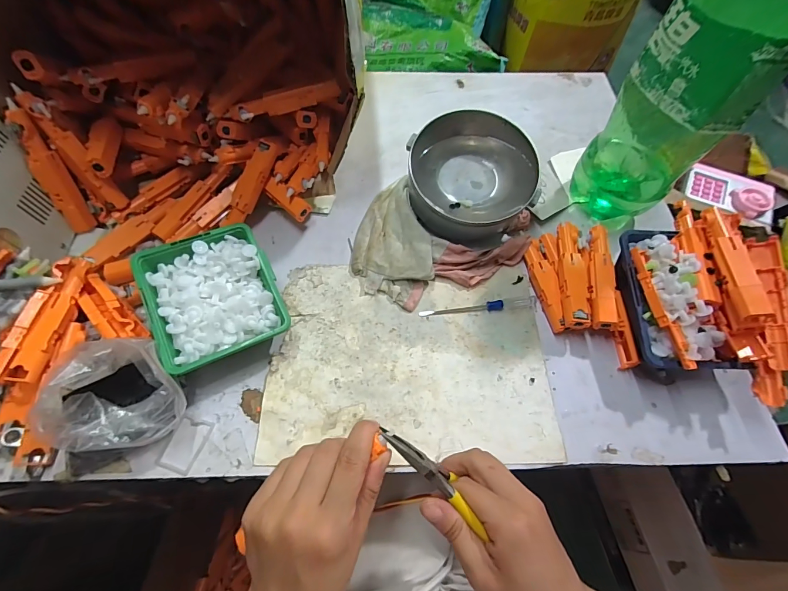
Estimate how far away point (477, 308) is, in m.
0.40
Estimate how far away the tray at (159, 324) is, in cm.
35.6
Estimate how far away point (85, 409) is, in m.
0.27
